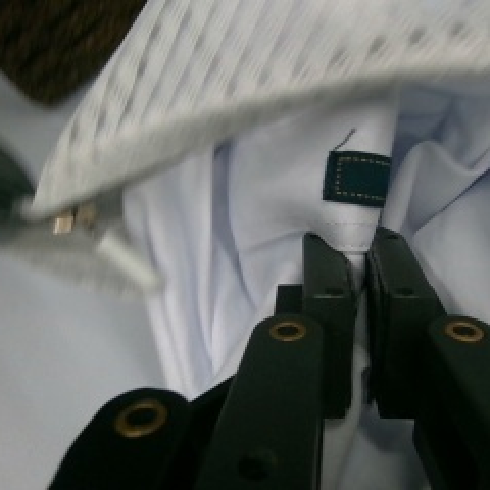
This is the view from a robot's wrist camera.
How wide is the dark label at (360, 176), for grasping purposes, in millimetres? Roughly is fine. Format: JSON
Answer:
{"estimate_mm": 13}
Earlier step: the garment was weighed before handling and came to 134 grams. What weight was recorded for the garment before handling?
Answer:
134 grams
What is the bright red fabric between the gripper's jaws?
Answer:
The fabric between the jaws isn't red; it's white or very pale.
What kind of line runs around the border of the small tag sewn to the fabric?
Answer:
Dashed, light-coloured stitching
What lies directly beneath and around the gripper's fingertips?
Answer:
Loosely folded, pale fabric lies beneath and around the fingertips.
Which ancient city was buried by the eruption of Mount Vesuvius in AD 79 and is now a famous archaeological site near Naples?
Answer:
Pompeii was buried by the eruption of Mount Vesuvius in AD 79.
